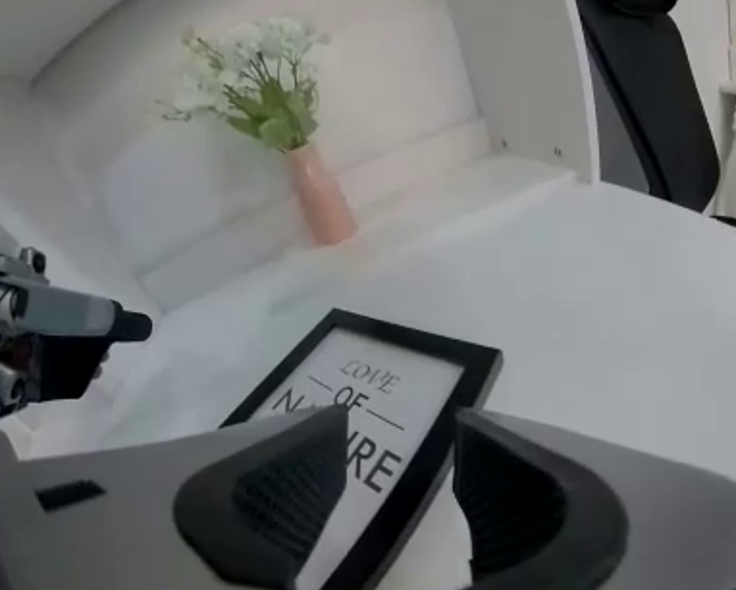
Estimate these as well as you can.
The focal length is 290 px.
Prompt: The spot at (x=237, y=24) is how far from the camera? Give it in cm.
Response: Roughly 32.0 centimeters from the viewpoint.

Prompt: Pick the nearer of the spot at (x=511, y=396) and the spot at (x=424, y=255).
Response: The spot at (x=511, y=396) sits closer.

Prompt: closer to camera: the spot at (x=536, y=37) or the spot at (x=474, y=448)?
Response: The spot at (x=474, y=448), by the look of it.

